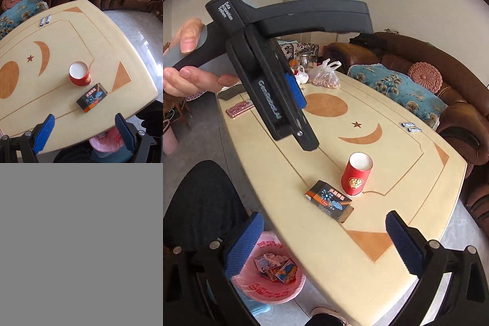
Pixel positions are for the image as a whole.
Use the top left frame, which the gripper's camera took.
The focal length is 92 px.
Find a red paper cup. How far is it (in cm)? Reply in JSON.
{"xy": [79, 75], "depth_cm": 24.3}
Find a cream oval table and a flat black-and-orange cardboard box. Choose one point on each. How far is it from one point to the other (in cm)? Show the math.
Cream oval table: at (29, 108), depth: about 31.4 cm
Flat black-and-orange cardboard box: at (92, 97), depth: about 29.3 cm
Difference across the image: about 25.4 cm
Depth difference = 31.4 - 29.3 = 2.1 cm
Total distance = sqrt(difference across the image^2 + depth difference^2) = sqrt(25.4^2 + 2.1^2) = 25.5 cm
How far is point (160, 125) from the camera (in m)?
0.339
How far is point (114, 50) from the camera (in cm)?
34.7
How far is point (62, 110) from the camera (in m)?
0.315
